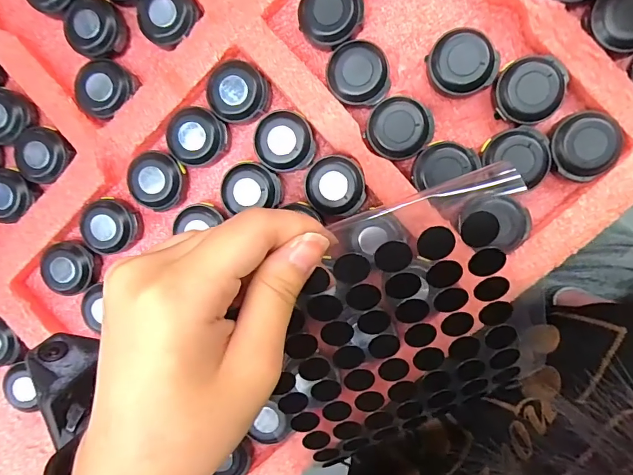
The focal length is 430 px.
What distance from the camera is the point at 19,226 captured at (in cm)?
22.8

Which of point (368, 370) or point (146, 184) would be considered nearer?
point (368, 370)

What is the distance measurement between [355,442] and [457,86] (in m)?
0.177

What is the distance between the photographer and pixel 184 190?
220 millimetres

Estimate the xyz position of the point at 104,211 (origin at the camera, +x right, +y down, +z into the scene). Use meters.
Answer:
(-0.110, -0.013, 0.220)

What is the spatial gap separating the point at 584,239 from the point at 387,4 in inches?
5.58

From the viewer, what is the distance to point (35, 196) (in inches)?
8.93

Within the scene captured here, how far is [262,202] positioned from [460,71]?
0.108m

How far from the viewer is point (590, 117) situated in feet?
0.618

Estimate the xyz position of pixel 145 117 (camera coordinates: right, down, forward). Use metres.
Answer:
(-0.085, -0.060, 0.213)

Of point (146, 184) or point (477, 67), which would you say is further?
point (146, 184)

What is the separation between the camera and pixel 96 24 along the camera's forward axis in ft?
0.688

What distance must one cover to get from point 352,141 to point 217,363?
12.1 centimetres

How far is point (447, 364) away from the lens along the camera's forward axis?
18.8 cm

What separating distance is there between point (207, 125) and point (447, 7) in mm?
127

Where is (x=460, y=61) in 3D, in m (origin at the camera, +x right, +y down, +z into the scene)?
(0.064, -0.078, 0.190)

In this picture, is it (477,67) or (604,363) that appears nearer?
(477,67)

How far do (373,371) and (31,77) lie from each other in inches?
8.76

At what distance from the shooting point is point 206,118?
209mm

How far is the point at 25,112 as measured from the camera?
222 millimetres

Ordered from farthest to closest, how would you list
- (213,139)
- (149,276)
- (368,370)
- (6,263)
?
(6,263)
(213,139)
(368,370)
(149,276)

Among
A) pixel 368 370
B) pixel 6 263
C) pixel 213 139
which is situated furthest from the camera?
pixel 6 263

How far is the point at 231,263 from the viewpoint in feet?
0.416
